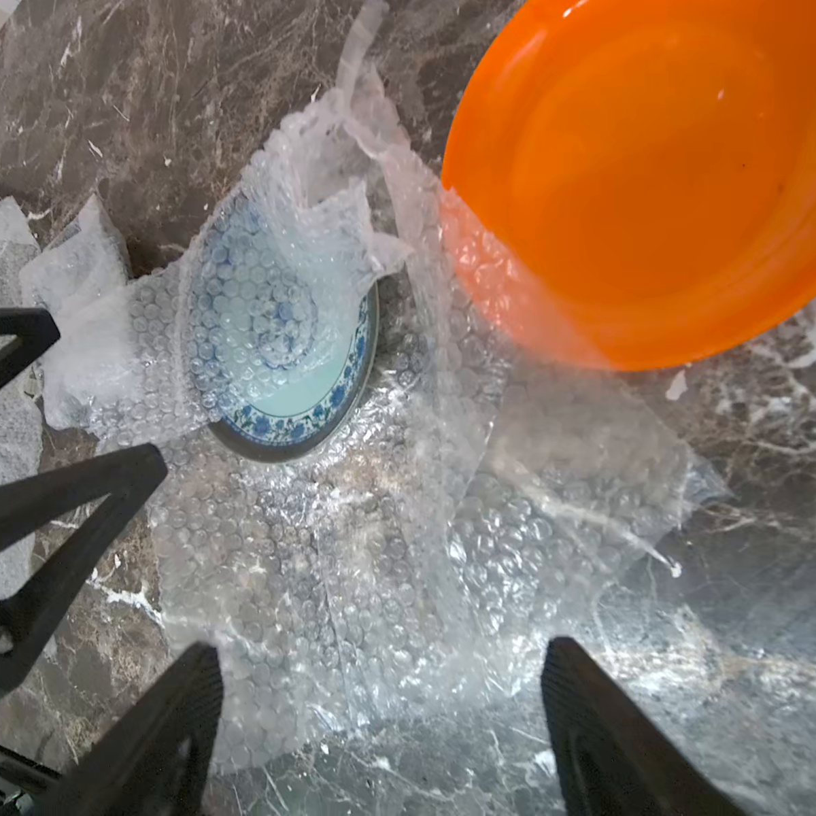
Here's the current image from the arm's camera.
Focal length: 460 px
The lateral shift required before the jaws line up with the orange plate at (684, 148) is 11 cm right.
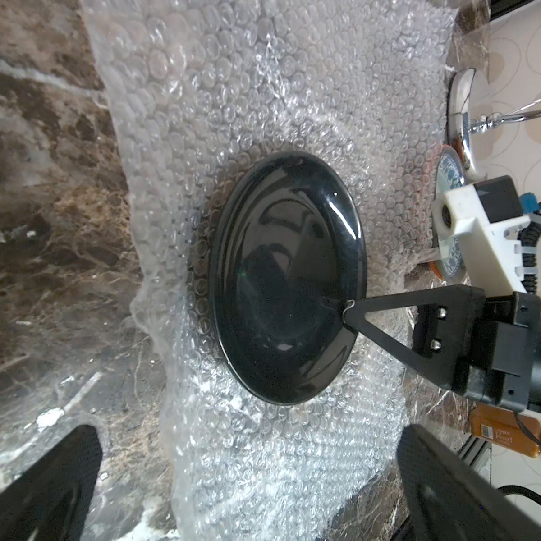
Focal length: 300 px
The lateral shift required before the jaws line up with the black plate at (287, 271) is 3 cm right.
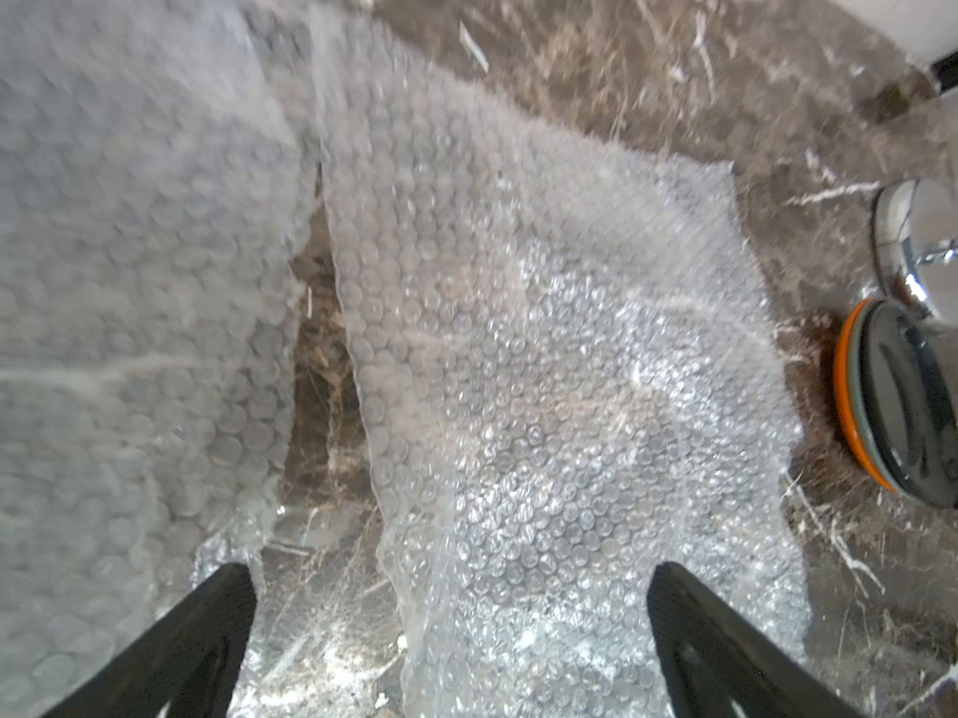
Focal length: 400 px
The lateral shift required before the jaws line up with the orange plate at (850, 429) is 30 cm right.
